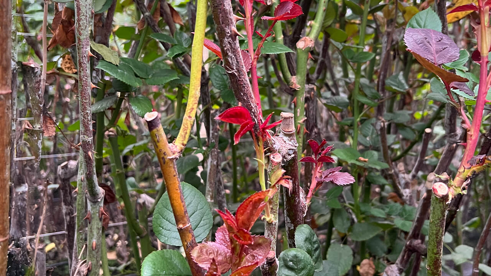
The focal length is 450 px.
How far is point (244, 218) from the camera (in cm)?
34.4
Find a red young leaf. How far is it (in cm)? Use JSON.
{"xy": [439, 71], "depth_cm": 40.9}
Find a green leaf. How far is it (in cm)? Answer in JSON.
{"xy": [194, 213], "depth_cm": 46.2}
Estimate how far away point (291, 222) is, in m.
0.462
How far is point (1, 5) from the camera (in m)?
0.508
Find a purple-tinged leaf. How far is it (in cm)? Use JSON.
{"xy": [431, 45], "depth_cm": 42.9}
